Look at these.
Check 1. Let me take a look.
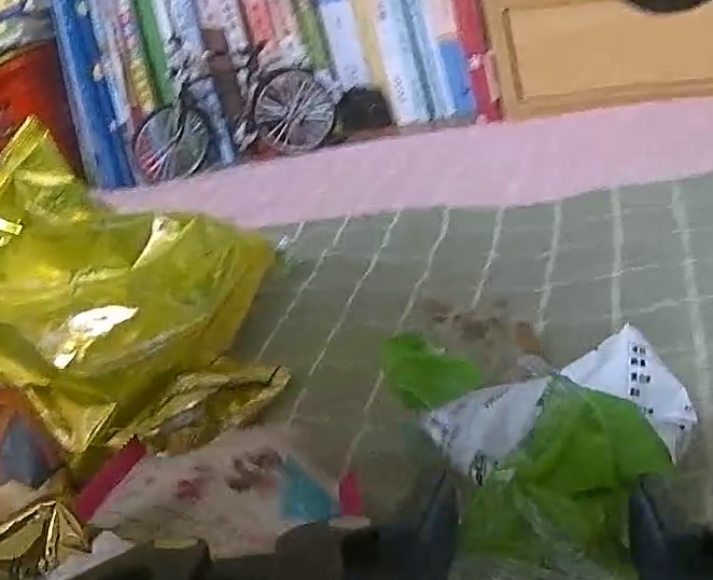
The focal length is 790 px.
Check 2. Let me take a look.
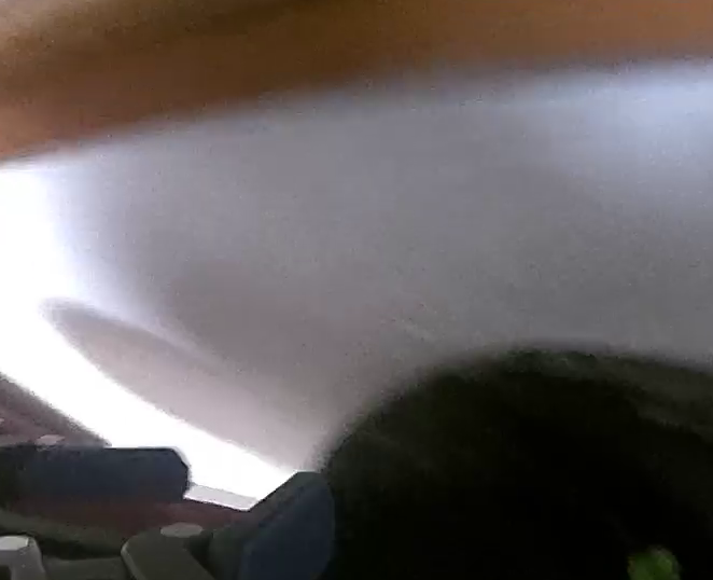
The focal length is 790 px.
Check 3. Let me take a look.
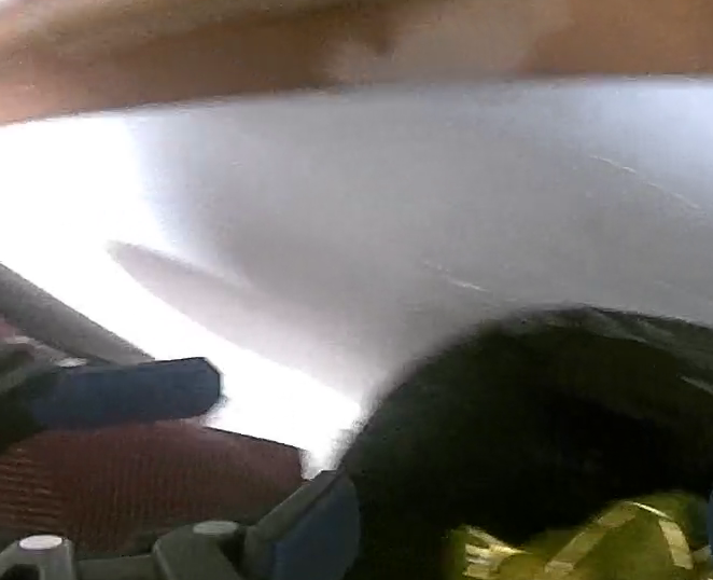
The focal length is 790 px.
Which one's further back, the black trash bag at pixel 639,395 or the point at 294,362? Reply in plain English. My answer is the point at 294,362.
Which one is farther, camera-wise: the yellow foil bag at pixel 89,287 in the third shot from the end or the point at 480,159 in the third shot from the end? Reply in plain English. The point at 480,159 in the third shot from the end is further.
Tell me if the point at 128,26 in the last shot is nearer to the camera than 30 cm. Yes.
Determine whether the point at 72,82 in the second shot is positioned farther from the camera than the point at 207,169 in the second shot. No.
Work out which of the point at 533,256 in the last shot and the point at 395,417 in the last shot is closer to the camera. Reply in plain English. The point at 533,256 in the last shot, I think.
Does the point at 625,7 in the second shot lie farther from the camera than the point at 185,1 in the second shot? No.
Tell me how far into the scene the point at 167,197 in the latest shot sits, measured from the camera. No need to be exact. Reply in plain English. Around 41 cm.
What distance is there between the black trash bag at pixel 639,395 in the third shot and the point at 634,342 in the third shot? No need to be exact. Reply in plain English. Looks like 4 cm.
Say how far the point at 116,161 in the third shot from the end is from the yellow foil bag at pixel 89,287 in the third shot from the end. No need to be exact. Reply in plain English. It comes to 36 cm.
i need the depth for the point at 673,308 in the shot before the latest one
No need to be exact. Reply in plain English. The point at 673,308 in the shot before the latest one sits about 26 cm away.
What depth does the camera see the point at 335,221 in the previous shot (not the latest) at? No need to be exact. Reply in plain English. It's 29 cm away.
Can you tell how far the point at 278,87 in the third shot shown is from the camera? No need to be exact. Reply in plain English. 22 cm from the camera.
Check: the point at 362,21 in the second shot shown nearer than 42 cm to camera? Yes.
